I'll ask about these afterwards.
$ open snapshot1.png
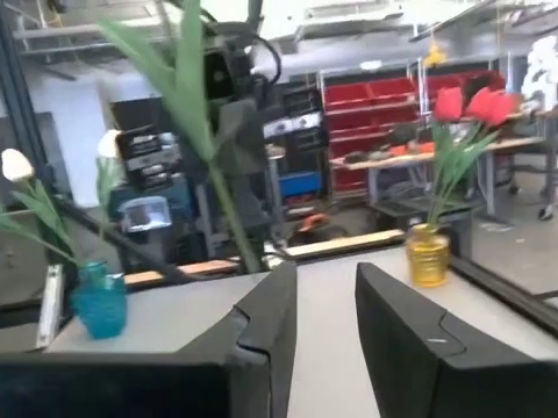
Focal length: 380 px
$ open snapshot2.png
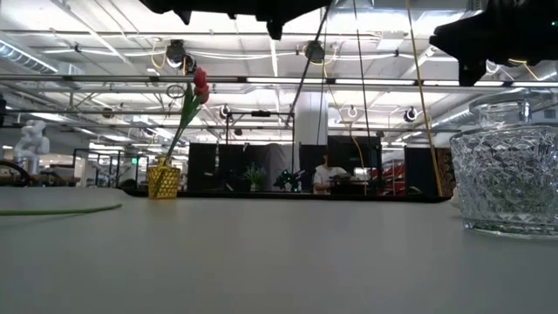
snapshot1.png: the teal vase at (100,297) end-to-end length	12.9 cm
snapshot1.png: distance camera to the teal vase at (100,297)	59.9 cm
